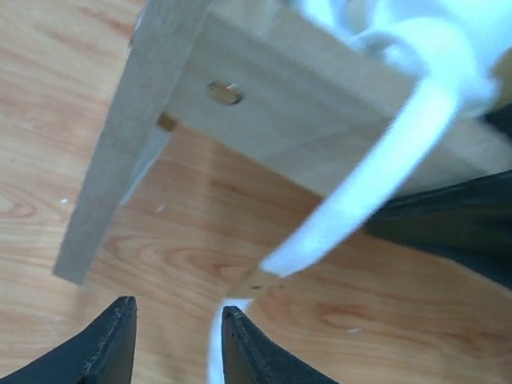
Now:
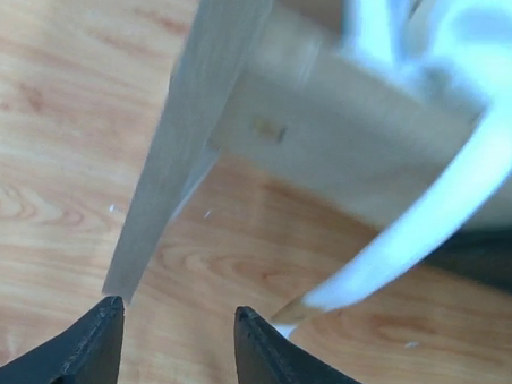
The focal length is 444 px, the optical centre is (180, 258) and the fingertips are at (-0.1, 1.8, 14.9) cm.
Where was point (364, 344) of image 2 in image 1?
[312, 331]
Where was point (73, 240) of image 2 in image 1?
[25, 232]
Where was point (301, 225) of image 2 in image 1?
[250, 219]
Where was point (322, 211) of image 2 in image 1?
[266, 204]
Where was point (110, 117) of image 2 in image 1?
[59, 110]
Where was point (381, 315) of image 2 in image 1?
[325, 303]
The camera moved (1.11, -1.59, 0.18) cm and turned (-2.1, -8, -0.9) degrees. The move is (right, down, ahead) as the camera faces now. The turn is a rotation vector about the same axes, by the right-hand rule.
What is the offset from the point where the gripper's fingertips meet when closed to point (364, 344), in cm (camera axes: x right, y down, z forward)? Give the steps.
In image 1: (312, 331)
Lens distortion: small
Corrected for the turn = (312, 331) rotated by (2.1, 8, 0.9) degrees = (381, 320)
Disparity in y = 320 - 344 = -24 px
Pixels from centre = 320 - 258 = 62 px
Depth = (focal length * move down - pixels from centre * move ahead) / disparity = (444 * (-1.59) - 62 * 0.18) / (-24) = (-705.96 - 11.16) / (-24) = -717.12 / (-24) = 29.9 cm
Right of the camera = (x - centre x) * depth / focal length = (364 - 180) * 29.9 / 444 = 12.4 cm
Down from the camera = (y - centre y) * depth / focal length = (344 - 258) * 29.9 / 444 = 5.8 cm
Offset = (right, down, depth) - fingertips = (12.4, 5.8, 29.9) - (-0.1, 1.8, 14.9) = (12.5, 4.0, 15.0) cm
Between the fingers? no
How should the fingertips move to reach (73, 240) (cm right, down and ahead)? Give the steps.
In image 1: (25, 232)
Lens distortion: small
Corrected for the turn = (25, 232) rotated by (2.1, 8, 0.9) degrees = (92, 215)
Disparity in y = 215 - 240 = -25 px
Pixels from centre = 215 - 258 = -43 px
Depth = (focal length * move down - pixels from centre * move ahead) / disparity = (444 * (-1.59) - (-43) * 0.18) / (-25) = (-705.96 - (-7.74)) / (-25) = -698.22 / (-25) = 27.9 cm
Right of the camera = (x - centre x) * depth / focal length = (73 - 180) * 27.9 / 444 = -6.7 cm
Down from the camera = (y - centre y) * depth / focal length = (240 - 258) * 27.9 / 444 = -1.1 cm
Offset = (right, down, depth) - fingertips = (-6.7, -1.1, 27.9) - (-0.1, 1.8, 14.9) = (-6.6, -2.9, 13.0) cm
Between the fingers? no
